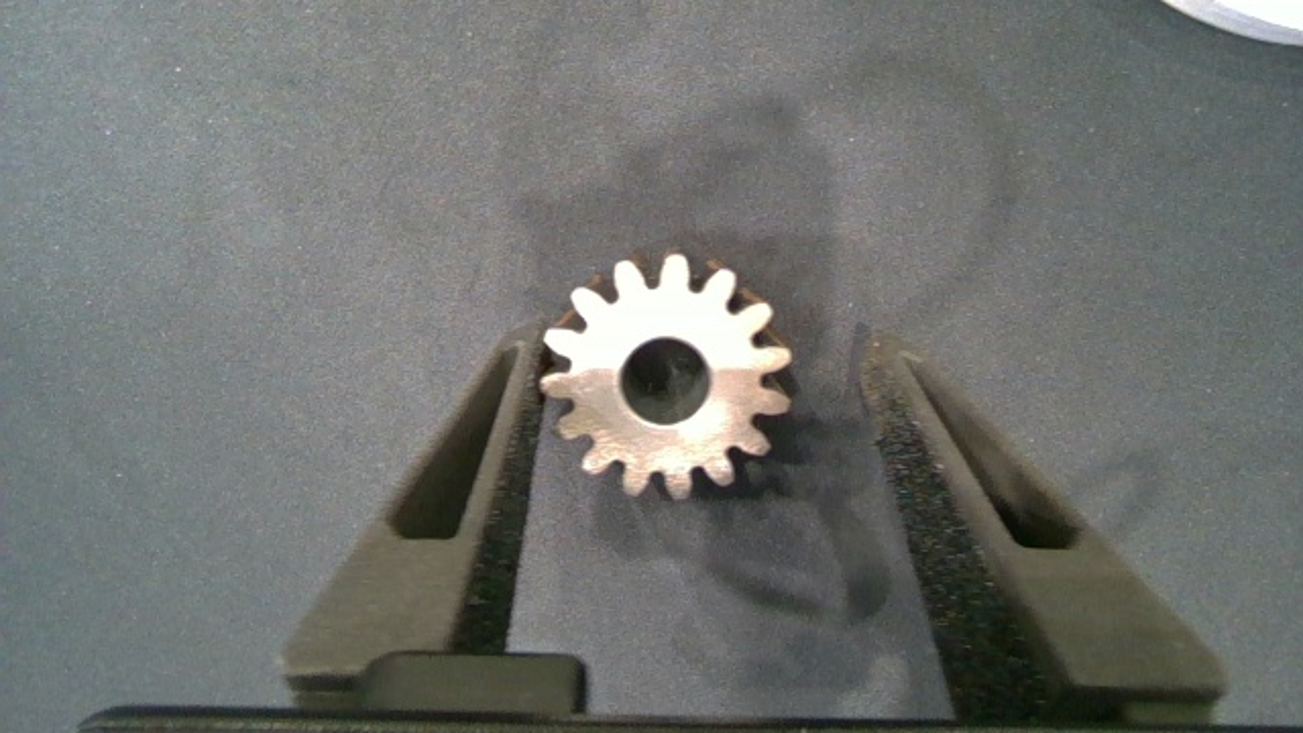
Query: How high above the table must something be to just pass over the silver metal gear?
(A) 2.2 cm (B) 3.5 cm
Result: (A) 2.2 cm
